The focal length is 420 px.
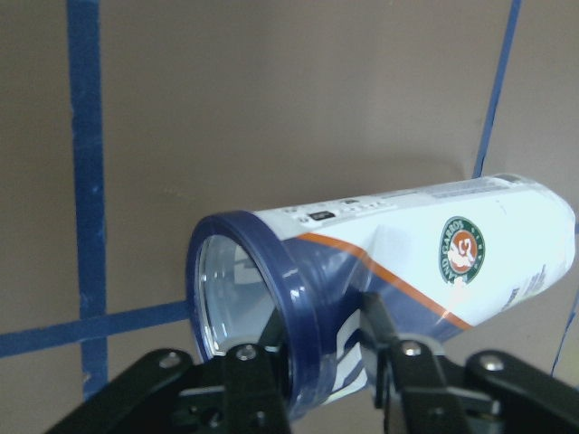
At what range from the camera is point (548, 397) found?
89 mm

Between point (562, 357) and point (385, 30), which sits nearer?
point (385, 30)

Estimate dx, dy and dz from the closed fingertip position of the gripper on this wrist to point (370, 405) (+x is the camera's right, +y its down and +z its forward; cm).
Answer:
(4.0, 9.6, 13.9)

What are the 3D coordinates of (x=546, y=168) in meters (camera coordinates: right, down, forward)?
(0.200, -0.038, 0.338)

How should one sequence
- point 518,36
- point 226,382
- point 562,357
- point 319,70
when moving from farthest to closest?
point 562,357
point 518,36
point 319,70
point 226,382

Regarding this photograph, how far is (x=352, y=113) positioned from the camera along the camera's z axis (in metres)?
0.212

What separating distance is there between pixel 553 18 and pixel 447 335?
239mm

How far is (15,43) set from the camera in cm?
13.1

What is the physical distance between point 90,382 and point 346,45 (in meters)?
0.187

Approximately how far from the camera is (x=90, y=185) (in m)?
0.155

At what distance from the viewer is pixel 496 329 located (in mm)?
374

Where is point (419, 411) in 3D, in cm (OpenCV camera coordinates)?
(2.3, 3.6, 7.8)

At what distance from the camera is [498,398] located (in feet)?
0.318

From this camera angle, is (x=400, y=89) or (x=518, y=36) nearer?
(x=400, y=89)

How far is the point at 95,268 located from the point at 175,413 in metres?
0.087

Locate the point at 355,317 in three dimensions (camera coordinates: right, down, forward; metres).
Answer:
(0.020, 0.034, 0.142)

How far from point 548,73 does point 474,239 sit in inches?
7.54

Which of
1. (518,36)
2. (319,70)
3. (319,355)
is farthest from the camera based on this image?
(518,36)

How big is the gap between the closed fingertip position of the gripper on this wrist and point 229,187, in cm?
7.1

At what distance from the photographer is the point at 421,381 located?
0.304 feet

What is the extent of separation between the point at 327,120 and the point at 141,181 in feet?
0.301

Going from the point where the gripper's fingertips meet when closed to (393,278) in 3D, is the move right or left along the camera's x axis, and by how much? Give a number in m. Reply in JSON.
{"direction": "right", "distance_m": 0.024}

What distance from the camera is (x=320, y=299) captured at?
13.1 centimetres

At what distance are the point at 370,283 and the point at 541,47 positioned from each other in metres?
0.239

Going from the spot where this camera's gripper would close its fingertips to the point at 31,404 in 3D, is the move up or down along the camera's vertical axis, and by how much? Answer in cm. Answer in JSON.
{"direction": "down", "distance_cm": 3.6}

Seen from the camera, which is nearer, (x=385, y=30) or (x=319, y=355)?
(x=319, y=355)

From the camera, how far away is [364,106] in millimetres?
215
